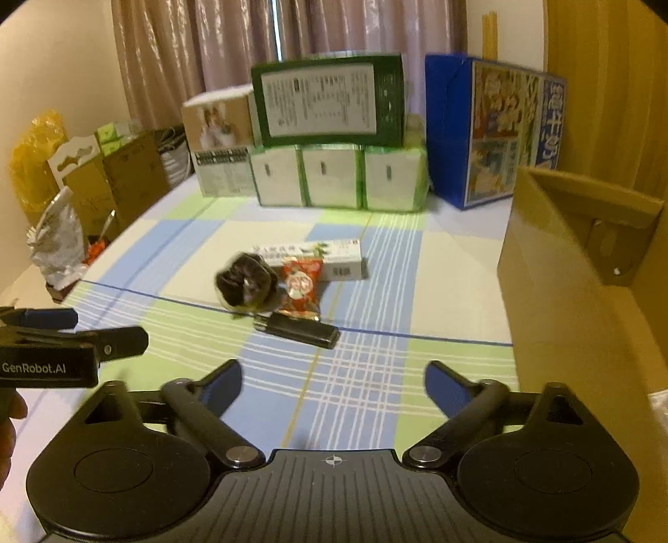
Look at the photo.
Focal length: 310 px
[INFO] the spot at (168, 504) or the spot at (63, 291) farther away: spot at (63, 291)
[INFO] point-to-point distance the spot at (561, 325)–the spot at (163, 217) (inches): 22.8
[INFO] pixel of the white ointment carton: (329, 257)
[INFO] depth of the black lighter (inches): 11.0
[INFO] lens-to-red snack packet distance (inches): 11.7
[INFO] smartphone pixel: Not in frame
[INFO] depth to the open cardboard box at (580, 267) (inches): 5.1
